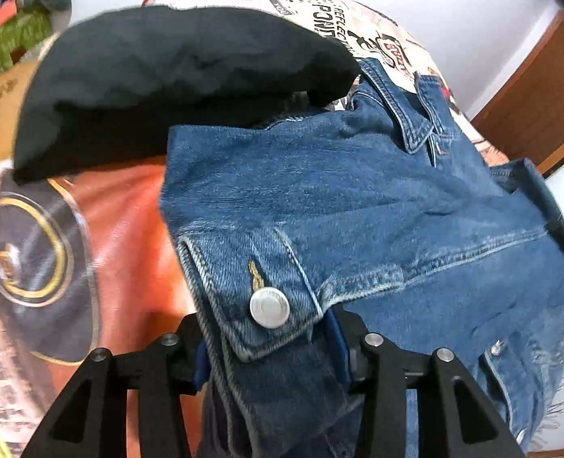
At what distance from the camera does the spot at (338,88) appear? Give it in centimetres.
Roughly 17.1cm
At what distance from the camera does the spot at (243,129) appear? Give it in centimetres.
Roughly 15.5cm
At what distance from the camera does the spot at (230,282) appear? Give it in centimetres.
Roughly 9.7cm
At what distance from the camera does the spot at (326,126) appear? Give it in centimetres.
Roughly 17.3cm
